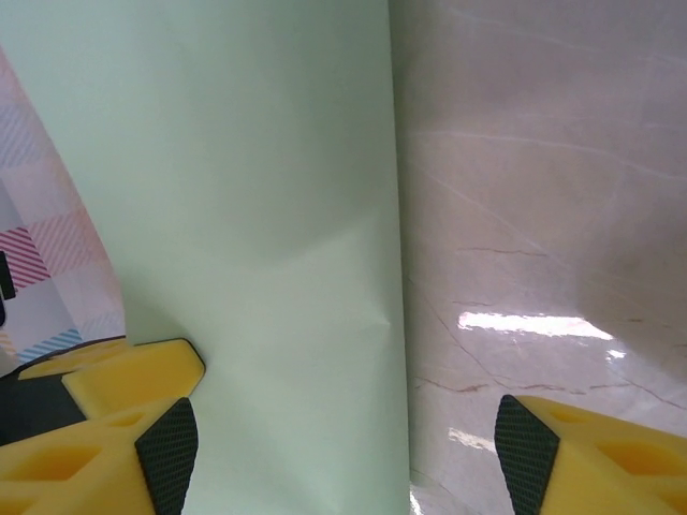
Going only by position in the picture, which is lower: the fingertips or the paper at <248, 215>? In the picture, the fingertips appear lower than the paper at <248, 215>.
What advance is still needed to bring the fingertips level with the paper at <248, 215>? Roughly 45 mm ahead of the tips.
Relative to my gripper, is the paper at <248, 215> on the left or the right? I'd say left.
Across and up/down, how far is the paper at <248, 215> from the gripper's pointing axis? Go 27 mm left and 31 mm up.
